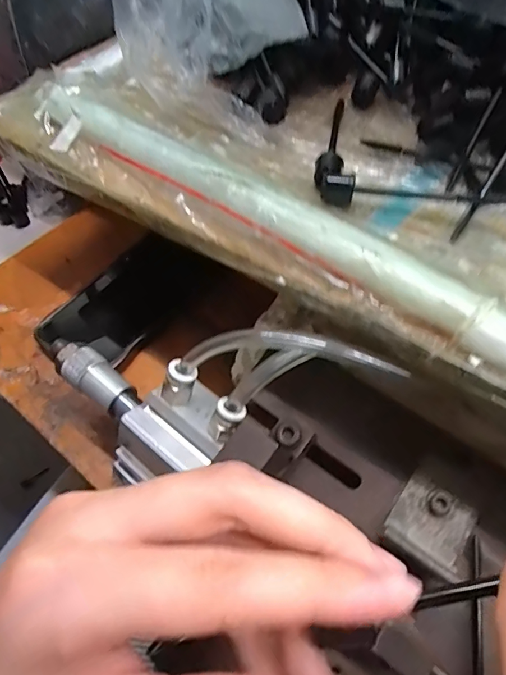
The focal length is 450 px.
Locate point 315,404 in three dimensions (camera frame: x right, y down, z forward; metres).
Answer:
(0.035, 0.038, 0.255)

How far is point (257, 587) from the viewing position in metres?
0.103

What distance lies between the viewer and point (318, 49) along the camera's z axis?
287mm

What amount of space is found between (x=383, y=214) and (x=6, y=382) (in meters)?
0.296

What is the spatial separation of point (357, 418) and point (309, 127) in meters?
0.180

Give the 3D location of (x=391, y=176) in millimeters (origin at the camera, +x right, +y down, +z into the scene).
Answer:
(76, -88, 247)

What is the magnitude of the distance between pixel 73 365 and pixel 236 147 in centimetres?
15.8

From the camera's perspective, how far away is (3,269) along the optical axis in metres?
0.411

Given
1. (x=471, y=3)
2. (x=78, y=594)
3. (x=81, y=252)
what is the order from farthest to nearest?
(x=81, y=252) → (x=471, y=3) → (x=78, y=594)

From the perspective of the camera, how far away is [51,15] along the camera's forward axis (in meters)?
0.341

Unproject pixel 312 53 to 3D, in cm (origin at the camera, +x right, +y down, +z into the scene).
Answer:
(3.8, -18.1, 28.7)

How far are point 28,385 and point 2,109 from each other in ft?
0.638

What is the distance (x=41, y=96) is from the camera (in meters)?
0.291

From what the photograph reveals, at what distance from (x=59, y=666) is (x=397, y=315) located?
0.157 meters

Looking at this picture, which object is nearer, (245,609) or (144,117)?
(245,609)

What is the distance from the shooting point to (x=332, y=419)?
25.4 centimetres

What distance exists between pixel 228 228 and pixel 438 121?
13.5cm

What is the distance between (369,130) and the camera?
0.886 ft

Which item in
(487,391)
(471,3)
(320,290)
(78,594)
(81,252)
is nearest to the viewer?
(78,594)

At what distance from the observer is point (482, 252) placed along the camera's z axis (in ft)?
0.699

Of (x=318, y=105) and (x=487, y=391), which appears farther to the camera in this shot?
(x=318, y=105)

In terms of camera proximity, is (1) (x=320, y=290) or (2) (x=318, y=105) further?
(2) (x=318, y=105)

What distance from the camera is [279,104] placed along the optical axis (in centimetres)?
25.2
